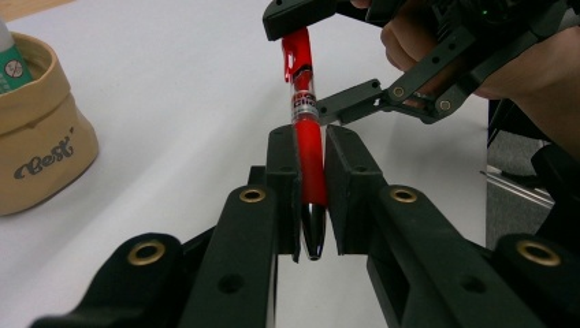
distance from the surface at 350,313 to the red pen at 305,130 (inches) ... 5
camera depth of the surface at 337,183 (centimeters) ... 9
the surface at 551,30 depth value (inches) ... 5
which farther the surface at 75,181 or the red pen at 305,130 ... surface at 75,181
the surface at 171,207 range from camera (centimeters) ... 20
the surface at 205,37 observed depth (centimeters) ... 35
